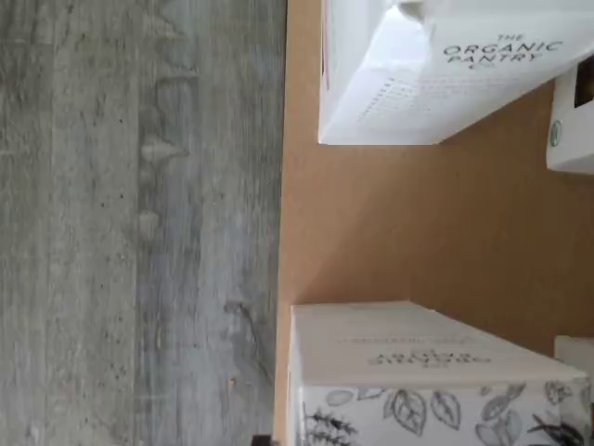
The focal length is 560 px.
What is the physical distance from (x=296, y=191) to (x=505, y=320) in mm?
134

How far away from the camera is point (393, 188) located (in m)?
0.30

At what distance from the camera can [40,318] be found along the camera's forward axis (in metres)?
0.36

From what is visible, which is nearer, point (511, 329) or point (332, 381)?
point (332, 381)

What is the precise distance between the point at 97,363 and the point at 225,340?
0.08m

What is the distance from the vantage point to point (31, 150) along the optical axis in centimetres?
36.0

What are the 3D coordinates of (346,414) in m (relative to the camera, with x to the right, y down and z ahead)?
(0.009, 0.039, 0.120)

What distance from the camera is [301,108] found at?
0.30 metres

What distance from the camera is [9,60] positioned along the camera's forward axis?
36.0 cm

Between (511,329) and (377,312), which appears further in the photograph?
(511,329)

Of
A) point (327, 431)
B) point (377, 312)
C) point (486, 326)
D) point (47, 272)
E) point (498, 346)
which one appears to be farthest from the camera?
point (47, 272)

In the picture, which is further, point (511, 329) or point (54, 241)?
point (54, 241)

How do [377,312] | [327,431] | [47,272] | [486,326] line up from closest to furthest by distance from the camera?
[327,431]
[377,312]
[486,326]
[47,272]

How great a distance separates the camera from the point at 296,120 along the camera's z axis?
30.5 centimetres

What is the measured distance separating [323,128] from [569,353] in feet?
0.56

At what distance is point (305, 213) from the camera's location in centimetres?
30.4

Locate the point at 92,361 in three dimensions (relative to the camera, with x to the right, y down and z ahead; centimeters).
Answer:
(-13.7, 8.3, 36.3)

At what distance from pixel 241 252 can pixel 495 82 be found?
0.23 m

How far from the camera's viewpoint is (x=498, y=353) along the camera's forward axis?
0.15 metres

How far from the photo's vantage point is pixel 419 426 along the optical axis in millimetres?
119

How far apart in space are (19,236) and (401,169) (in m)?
0.24

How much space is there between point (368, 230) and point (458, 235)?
49 mm

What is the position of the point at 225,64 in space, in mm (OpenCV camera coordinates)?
(-52, -111, 372)
